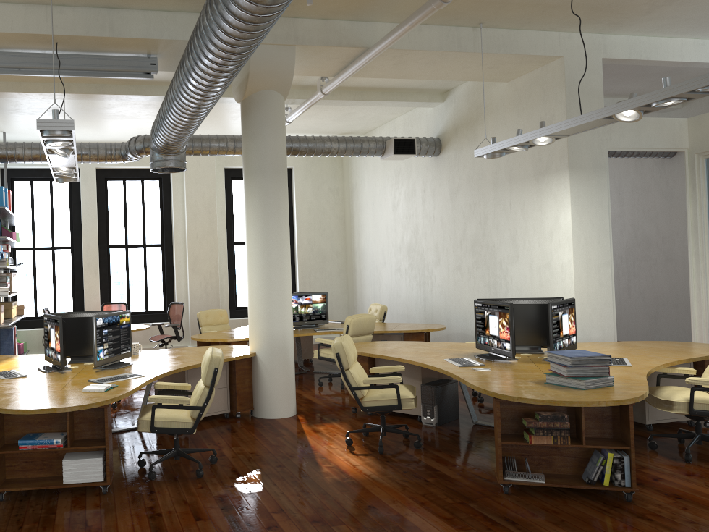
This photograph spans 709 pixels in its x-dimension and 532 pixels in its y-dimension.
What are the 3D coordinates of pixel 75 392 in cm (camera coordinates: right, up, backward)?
(-221, -102, -484)

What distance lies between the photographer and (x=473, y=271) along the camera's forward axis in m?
10.3

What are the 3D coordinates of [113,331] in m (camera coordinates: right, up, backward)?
(-2.44, -0.67, -6.25)

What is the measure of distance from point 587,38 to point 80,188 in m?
9.31

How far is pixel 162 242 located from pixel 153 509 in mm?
9672

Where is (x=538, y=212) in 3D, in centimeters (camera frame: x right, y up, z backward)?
(233, 70, -894)

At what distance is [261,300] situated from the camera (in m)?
7.20

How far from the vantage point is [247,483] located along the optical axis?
197 inches

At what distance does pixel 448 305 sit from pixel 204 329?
13.4 feet

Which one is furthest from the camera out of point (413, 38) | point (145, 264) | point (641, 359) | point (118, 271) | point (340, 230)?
point (118, 271)

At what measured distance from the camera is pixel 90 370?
5958 mm

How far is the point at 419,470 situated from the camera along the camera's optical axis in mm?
5416

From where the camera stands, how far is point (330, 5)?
684 centimetres

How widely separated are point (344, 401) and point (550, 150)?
4080 mm

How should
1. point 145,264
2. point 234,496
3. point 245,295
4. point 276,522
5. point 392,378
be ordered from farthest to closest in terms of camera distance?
point 245,295 > point 145,264 > point 392,378 > point 234,496 > point 276,522

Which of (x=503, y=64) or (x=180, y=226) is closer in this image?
(x=503, y=64)

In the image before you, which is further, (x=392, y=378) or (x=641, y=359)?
(x=641, y=359)

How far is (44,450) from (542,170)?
22.6 ft

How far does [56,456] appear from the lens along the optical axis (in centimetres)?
474

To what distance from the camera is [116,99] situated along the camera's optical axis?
902 centimetres

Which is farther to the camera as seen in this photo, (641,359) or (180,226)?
(180,226)

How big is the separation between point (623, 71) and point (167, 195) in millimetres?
8500

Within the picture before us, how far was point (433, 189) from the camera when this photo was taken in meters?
11.3
